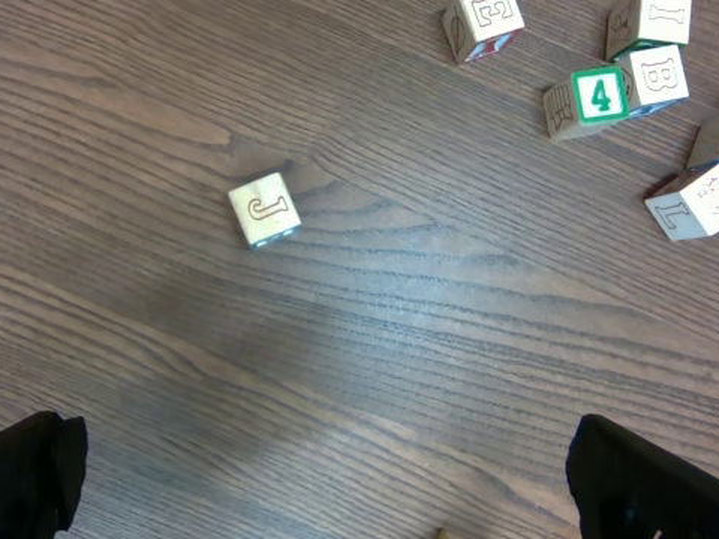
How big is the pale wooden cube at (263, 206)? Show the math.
Physical size: about 3.3 cm
Opposite edges: (253, 181), (277, 239)
Size in the image = sqrt((277 - 253)^2 + (239 - 181)^2) = 63 px
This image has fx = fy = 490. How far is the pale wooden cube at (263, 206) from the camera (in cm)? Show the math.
Distance = focal length * physical size / size in the image = 490 * 3.3 / 63 = 25.7 cm
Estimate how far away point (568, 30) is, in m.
0.302
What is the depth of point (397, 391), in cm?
28.5
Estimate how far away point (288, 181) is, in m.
0.287
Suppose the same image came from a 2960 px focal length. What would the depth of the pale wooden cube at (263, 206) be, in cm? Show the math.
Distance = focal length * physical size / size in the image = 2960 * 3.3 / 63 = 155.0 cm
